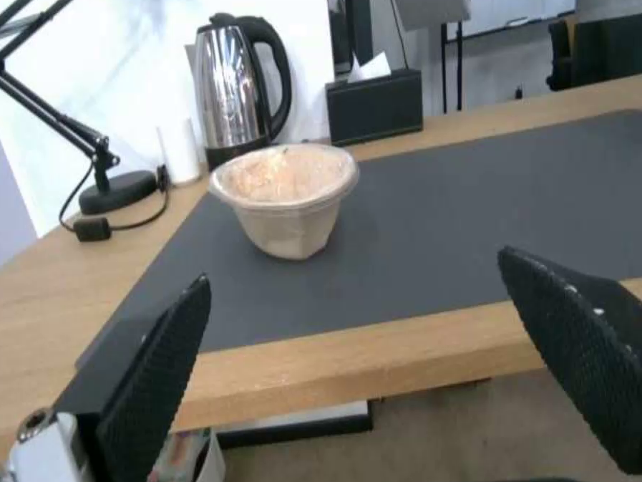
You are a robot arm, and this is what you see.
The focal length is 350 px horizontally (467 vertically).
### For this image, determine the depth of point (x=464, y=92). (in millimetres)
About 2717 mm.

### Find the depth of point (x=586, y=7). (in millimetres)
Its depth is about 1082 mm.

### How far does point (x=20, y=125) lie from the point of view of this shot? (in millimetres)
I'd say 920 mm.

### What's the depth to point (x=517, y=22)? (in millimetres)
Close to 2490 mm.

### From where the camera stands, is point (x=32, y=76) or point (x=487, y=23) closer?
The closer one is point (x=32, y=76).

